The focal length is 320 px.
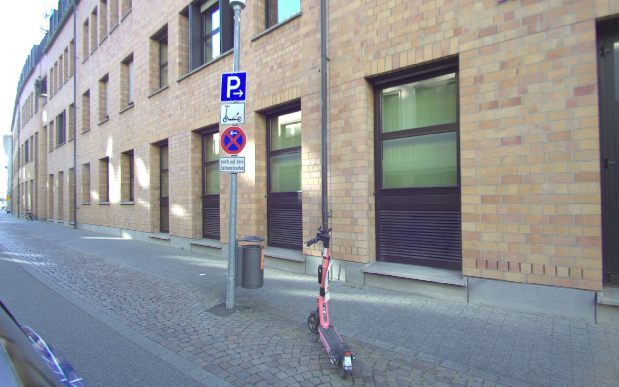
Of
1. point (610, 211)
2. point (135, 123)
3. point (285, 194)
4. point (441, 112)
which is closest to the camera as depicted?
point (610, 211)

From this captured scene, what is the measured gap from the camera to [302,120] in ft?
21.2

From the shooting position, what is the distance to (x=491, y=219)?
4341mm

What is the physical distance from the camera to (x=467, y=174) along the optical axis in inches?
185

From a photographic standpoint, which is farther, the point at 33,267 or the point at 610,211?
the point at 33,267

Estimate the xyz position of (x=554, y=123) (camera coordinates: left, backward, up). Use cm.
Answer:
(-309, -398, 83)

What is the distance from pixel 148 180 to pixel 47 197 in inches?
723

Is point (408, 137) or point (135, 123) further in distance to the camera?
point (135, 123)

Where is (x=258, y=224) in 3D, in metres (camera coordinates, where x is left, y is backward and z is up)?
(1.08, -7.48, -0.74)

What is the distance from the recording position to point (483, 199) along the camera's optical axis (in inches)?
173

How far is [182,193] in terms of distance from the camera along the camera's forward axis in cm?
985

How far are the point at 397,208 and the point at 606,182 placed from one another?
2652 mm

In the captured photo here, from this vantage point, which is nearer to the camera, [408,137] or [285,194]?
[408,137]

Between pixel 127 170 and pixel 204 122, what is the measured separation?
6.81 metres

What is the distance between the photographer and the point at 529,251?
4.08 metres

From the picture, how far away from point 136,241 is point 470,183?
38.8 ft

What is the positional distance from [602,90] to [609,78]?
0.30 metres

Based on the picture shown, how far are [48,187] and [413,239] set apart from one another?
27880 millimetres

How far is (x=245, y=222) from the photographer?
7.70 m

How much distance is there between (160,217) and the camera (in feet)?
38.7

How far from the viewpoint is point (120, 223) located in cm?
1347

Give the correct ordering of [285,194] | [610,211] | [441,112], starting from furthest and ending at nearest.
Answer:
[285,194]
[441,112]
[610,211]

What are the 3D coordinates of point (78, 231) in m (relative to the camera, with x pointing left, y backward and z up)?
(12.21, -17.36, -2.04)
